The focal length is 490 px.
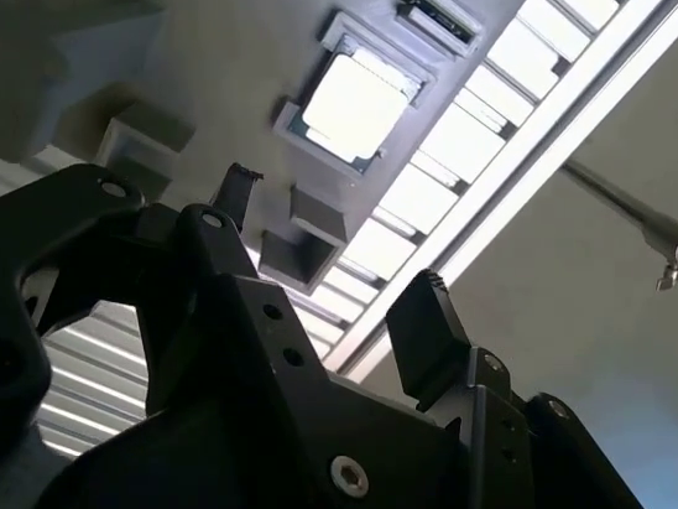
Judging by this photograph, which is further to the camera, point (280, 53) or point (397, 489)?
point (280, 53)

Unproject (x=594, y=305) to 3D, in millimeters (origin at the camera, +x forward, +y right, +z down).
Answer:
(1400, 716, 143)

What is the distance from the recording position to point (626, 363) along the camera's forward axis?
1533mm

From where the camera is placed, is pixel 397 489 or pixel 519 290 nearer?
pixel 397 489

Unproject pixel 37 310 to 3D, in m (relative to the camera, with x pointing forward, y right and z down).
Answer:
(0.078, -0.050, 0.009)

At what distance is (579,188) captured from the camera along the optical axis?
3.980ft

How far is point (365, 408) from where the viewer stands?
0.08 metres

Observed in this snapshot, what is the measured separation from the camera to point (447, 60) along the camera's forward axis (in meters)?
0.24

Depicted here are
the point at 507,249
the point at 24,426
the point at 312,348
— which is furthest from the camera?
the point at 507,249

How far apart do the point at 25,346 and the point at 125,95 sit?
216mm

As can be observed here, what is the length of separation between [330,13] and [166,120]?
0.10 m

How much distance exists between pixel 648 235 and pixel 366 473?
0.48 m

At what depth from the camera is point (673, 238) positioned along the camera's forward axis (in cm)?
42.5

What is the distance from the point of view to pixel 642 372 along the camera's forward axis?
1.56m

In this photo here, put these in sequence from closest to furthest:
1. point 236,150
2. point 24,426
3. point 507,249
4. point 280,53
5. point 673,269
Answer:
point 24,426
point 280,53
point 236,150
point 673,269
point 507,249

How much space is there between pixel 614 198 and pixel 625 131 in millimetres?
774

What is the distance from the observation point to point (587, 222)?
1.26m

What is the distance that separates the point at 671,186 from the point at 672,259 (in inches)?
38.25

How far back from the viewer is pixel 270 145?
0.855ft

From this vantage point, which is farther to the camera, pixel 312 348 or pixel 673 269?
pixel 673 269

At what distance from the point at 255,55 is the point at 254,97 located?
0.02 metres

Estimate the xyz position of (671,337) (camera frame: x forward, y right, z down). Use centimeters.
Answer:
(148.7, 98.5, 24.7)

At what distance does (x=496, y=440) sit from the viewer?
8.6 centimetres
